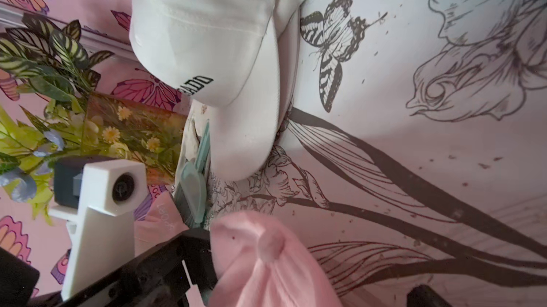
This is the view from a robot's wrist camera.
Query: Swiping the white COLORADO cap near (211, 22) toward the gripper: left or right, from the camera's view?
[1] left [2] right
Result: [2]
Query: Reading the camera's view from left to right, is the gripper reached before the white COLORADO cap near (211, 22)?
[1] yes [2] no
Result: [2]
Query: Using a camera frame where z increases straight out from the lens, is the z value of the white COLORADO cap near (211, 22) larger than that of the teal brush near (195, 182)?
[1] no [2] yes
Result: [1]
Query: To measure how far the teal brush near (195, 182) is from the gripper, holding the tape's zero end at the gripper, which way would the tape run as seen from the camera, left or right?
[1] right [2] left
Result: [2]
